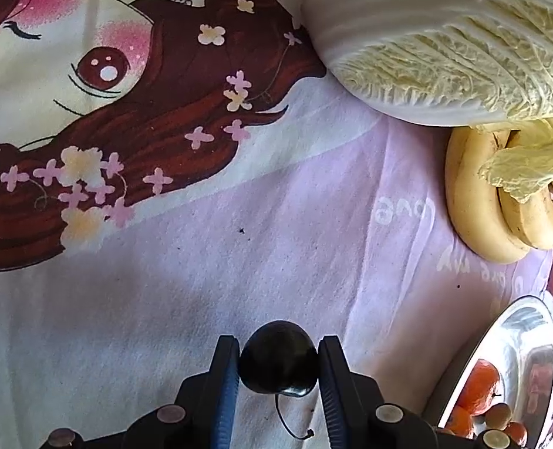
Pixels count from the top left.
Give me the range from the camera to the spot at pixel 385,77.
About 143 millimetres from the camera.
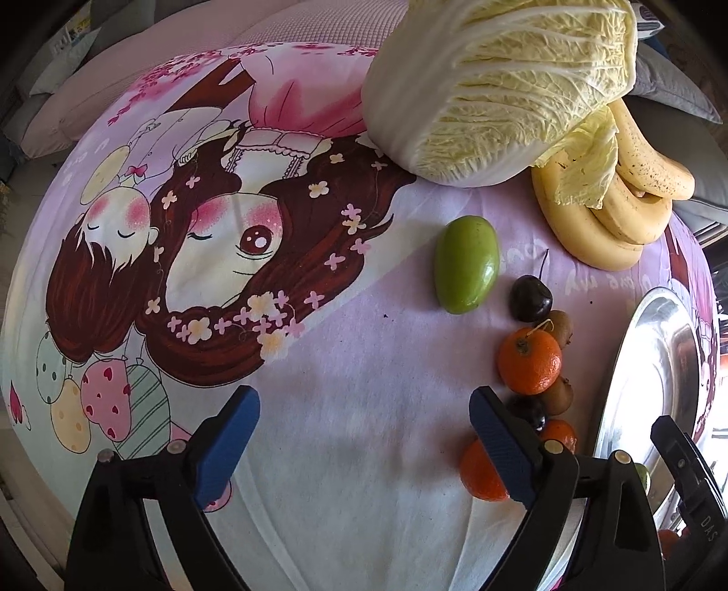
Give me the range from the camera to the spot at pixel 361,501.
About 128 millimetres from the camera.
